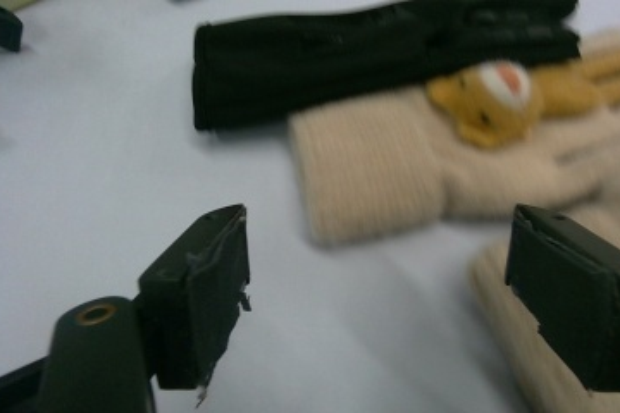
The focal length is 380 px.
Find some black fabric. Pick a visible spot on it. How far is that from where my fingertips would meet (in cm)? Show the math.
Where the fingertips would meet: pixel (375, 228), depth ≈ 11.2 cm
Black fabric: pixel (278, 64), depth ≈ 18.7 cm
Ahead = object depth - fingertip depth = 18.7 - 11.2 = 7.5 cm
Right of the fingertips ≈ -4.3 cm
Down from the fingertips ≈ -7.8 cm
Distance = √(ahead² + right² + down²) = √(7.5² + (-4.3)² + (-7.8)²) = 11.6 cm
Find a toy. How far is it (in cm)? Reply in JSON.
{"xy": [496, 97], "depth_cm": 15.2}
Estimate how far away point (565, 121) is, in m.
0.164
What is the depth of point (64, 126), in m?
0.197
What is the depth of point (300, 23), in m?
0.204
